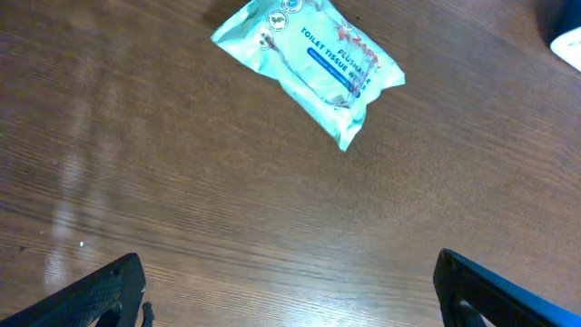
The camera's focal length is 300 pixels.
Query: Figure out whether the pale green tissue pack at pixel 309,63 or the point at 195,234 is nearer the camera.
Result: The pale green tissue pack at pixel 309,63.
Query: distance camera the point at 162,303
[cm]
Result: Approximately 23.2 cm.
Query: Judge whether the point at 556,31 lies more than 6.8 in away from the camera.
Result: Yes.
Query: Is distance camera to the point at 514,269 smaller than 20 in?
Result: Yes.
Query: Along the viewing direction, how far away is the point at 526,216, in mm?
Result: Approximately 302 mm.
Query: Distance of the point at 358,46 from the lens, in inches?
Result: Approximately 8.0 in.
